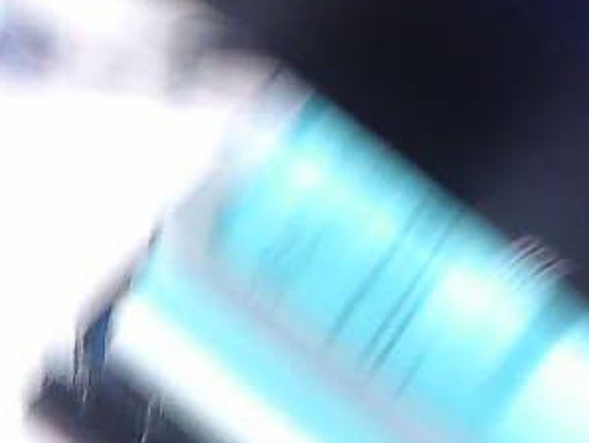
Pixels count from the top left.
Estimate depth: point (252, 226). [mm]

About 441 millimetres

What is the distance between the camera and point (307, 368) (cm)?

About 40.9 centimetres

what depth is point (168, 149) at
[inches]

About 22.4 inches

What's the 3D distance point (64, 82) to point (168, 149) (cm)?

About 7.8 centimetres

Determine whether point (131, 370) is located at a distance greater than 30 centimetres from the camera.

Yes

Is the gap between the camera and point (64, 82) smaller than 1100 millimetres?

Yes

